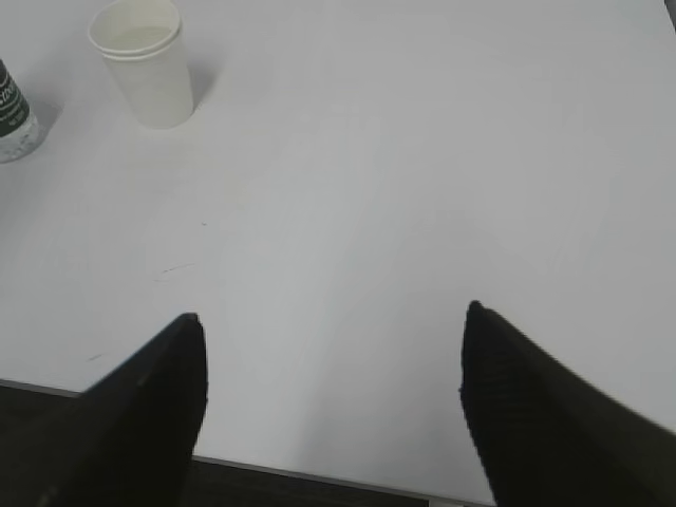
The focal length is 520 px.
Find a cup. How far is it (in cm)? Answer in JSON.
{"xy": [134, 34], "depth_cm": 42.2}
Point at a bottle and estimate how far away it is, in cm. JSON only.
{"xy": [19, 127], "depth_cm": 42.4}
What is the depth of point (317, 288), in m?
0.371
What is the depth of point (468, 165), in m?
0.441
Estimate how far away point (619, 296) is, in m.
0.371
